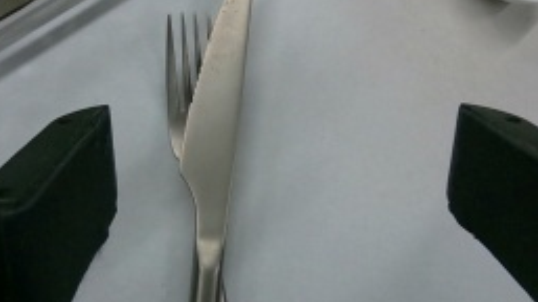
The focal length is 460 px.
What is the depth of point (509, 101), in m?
0.213
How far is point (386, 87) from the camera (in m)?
0.210
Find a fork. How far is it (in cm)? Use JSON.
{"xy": [181, 82], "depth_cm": 19.9}
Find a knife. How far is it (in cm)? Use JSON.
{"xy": [214, 112], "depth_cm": 17.6}
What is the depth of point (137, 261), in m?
0.172
